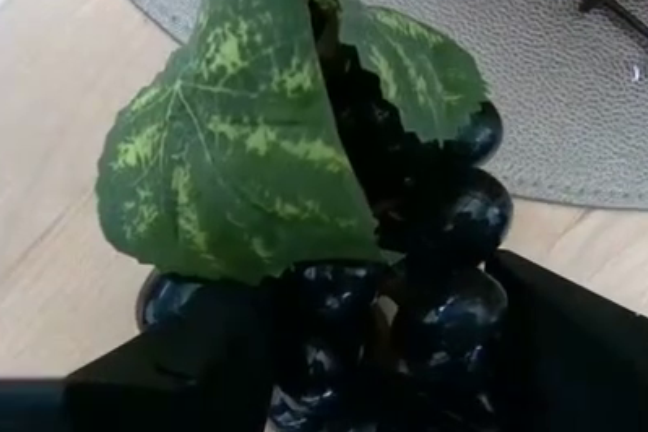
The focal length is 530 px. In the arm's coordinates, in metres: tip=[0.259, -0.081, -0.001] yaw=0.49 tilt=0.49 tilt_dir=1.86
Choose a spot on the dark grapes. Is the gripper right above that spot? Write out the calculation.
Dark grapes: at (432, 215)
Going straight down, the gripper lands at: (379, 279)
Offset right in the image ≈ 0.003 m
Offset up in the image ≈ 0.012 m
Image right, in the arm's axes = (cos(yaw), sin(yaw)) = (cos(0.49), sin(0.49)) = (0.882, 0.471)
Image up, in the arm's axes = (-sin(yaw), cos(yaw)) = (-0.471, 0.882)
Move = offset right × image right + offset up × image up = 0.003 × (0.882, 0.471) + 0.012 × (-0.471, 0.882) = (-0.003, 0.012) m
New position = tip + move = (0.259, -0.081) + (-0.003, 0.012) = (0.256, -0.069) m
Distance to move = √((-0.003)² + 0.012²) = 0.012 m
Lined up (within 0.02 m)? 0.012 < 0.02, so yes
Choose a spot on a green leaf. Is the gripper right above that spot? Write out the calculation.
Green leaf: at (237, 135)
Going straight down, the gripper lands at: (379, 279)
Offset right in the image ≈ -0.027 m
Offset up in the image ≈ 0.022 m
Image right, in the arm's axes = (cos(yaw), sin(yaw)) = (cos(0.49), sin(0.49)) = (0.882, 0.471)
Image up, in the arm's axes = (-sin(yaw), cos(yaw)) = (-0.471, 0.882)
Move = offset right × image right + offset up × image up = -0.027 × (0.882, 0.471) + 0.022 × (-0.471, 0.882) = (-0.034, 0.007) m
New position = tip + move = (0.259, -0.081) + (-0.034, 0.007) = (0.225, -0.074) m
Distance to move = √((-0.034)² + 0.007²) = 0.035 m
Lined up (within 0.02 m)? 0.035 ≥ 0.02, so no
